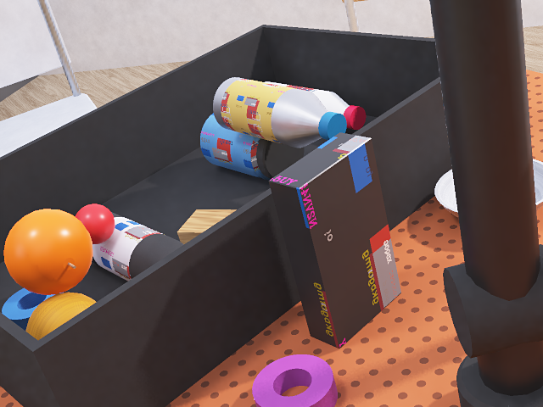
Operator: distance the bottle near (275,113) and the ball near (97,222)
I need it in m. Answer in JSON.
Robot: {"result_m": 0.222}
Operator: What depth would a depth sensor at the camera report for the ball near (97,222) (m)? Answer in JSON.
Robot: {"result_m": 0.806}
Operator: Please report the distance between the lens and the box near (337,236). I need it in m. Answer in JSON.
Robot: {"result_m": 0.652}
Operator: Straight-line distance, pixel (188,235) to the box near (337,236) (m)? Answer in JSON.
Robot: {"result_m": 0.250}
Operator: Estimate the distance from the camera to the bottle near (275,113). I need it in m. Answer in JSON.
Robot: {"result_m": 0.855}
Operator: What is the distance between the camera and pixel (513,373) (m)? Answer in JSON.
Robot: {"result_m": 0.536}
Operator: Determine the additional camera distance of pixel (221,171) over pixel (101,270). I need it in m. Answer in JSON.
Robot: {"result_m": 0.150}
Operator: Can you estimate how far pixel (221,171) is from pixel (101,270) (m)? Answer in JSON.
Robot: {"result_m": 0.228}
